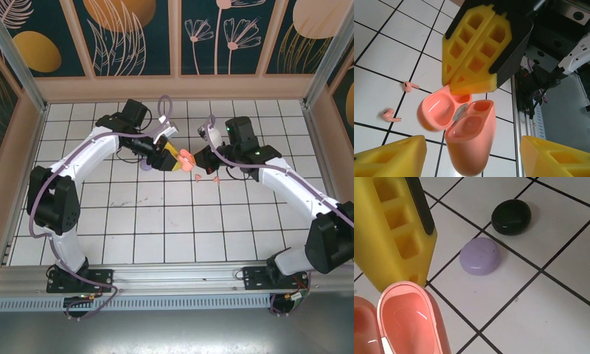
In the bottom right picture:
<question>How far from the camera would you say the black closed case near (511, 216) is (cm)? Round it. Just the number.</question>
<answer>34</answer>
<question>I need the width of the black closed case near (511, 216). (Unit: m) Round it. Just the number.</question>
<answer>0.05</answer>
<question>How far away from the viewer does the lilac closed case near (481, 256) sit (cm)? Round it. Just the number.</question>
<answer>33</answer>
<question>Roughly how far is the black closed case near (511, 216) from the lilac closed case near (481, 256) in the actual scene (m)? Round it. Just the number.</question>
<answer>0.06</answer>
